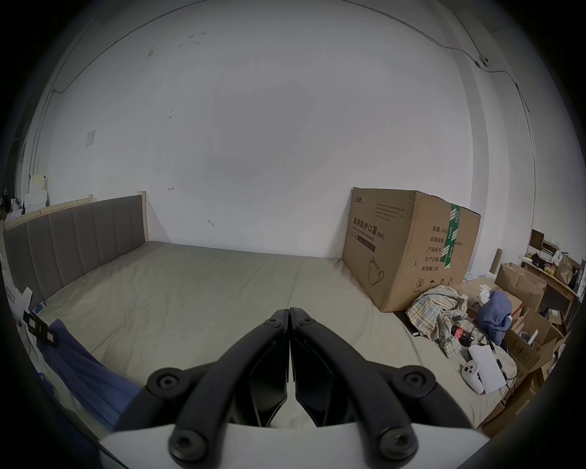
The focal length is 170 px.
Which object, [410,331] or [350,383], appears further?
[410,331]

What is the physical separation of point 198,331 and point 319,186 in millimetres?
1003

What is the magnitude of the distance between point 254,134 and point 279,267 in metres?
0.83

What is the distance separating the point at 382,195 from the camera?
0.73 m

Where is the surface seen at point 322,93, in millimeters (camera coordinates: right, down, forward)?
(196, -954, 908)

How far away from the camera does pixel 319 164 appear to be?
3.420 ft

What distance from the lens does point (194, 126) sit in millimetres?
915

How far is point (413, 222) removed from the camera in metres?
0.52

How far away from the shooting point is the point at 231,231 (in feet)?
3.68

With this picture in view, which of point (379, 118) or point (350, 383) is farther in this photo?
point (379, 118)

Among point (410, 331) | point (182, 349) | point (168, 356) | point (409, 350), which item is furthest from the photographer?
point (410, 331)

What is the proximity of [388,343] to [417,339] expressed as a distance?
0.13m

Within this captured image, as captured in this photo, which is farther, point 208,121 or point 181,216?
point 181,216

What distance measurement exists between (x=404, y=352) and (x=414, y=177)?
1.20 metres

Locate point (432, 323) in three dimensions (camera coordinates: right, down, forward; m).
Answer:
(0.520, 0.328, 0.452)

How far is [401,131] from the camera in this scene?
0.98 metres

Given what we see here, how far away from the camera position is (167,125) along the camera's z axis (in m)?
0.89

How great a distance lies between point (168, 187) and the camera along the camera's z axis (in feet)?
3.31

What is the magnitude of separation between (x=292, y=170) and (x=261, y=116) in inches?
16.78

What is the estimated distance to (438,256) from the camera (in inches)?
22.02

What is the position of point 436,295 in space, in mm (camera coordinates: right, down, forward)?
(593, 248, 527)

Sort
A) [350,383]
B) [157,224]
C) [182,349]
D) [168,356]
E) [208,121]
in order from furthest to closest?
[157,224] > [208,121] > [182,349] > [168,356] > [350,383]

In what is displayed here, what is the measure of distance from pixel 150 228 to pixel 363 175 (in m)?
1.63
